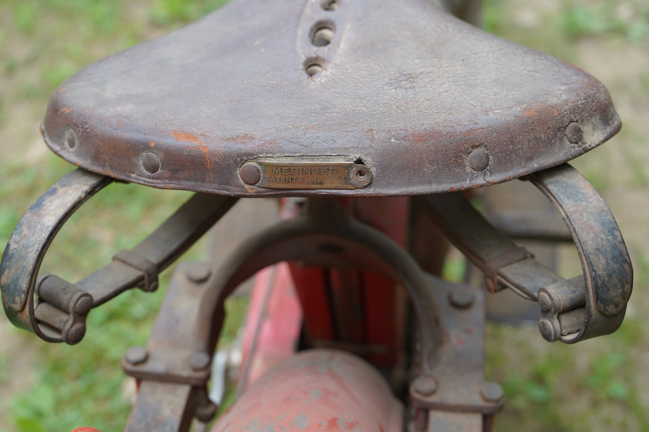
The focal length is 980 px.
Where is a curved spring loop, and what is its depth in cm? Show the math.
Position in the image: (536, 280)
Edge pixels: (426, 196), (628, 299)
Apparent span = √((628 - 426)² + (299 - 196)²) = 227 px
Physical span ≈ 10.8 cm
Distance from the camera = focal length × physical span / apparent span = 980 × 10.8 / 227 = 46.6 cm
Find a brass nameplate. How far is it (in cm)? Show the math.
Position in the image: (311, 174)
Edge pixels: (244, 165), (371, 176)
Apparent span = √((371 - 244)² + (176 - 165)²) = 127 px
Physical span ≈ 5.8 cm
Distance from the camera = focal length × physical span / apparent span = 980 × 5.8 / 127 = 44.8 cm
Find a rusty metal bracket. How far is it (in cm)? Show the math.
Position in the image: (319, 248)
Edge pixels: (156, 320), (483, 312)
Apparent span = √((483 - 156)² + (320 - 312)²) = 327 px
Physical span ≈ 18.7 cm
Distance from the camera = focal length × physical span / apparent span = 980 × 18.7 / 327 = 56.0 cm
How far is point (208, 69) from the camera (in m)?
0.498
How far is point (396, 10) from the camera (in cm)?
50.9
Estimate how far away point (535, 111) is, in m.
0.461
